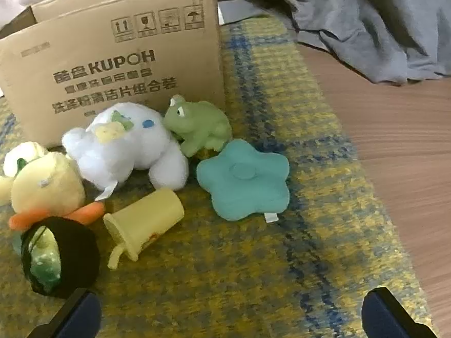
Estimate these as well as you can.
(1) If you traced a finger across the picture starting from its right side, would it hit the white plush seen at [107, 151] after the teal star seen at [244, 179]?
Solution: Yes
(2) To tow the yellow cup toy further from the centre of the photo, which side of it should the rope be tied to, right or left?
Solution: Left
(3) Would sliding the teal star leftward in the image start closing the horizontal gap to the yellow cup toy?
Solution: Yes
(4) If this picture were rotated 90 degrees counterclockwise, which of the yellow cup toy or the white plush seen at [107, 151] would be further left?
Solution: The white plush
